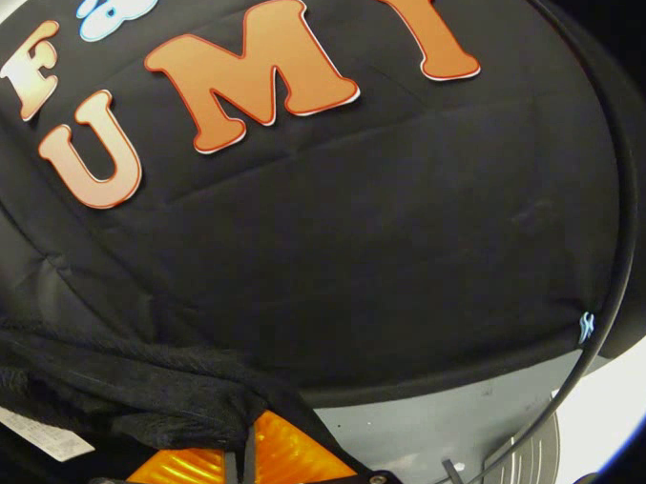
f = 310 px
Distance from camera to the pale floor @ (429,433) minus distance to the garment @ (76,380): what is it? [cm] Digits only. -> 83.1
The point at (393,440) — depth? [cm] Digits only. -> 93.4
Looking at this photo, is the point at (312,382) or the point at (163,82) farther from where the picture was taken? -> point at (312,382)
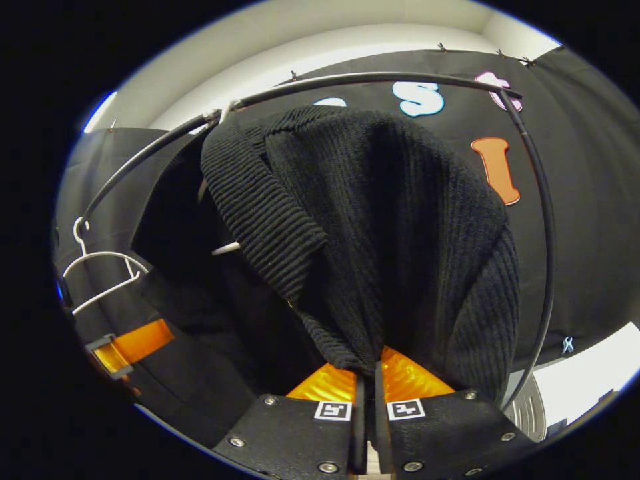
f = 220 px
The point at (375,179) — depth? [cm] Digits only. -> 9.6
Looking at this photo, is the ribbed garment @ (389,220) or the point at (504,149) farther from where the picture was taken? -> point at (504,149)
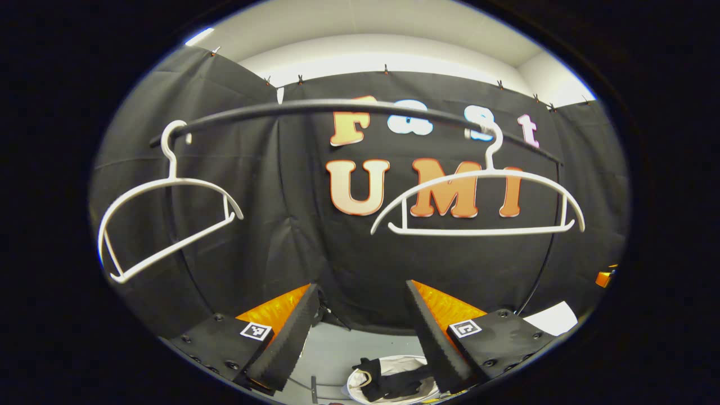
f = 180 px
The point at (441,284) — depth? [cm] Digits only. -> 86.7
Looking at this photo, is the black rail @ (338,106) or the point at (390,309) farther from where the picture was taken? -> point at (390,309)
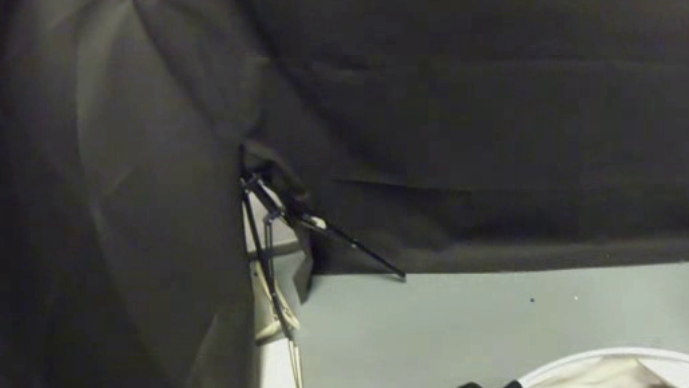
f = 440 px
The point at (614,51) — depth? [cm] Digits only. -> 58.7
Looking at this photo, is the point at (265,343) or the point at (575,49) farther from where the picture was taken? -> point at (265,343)
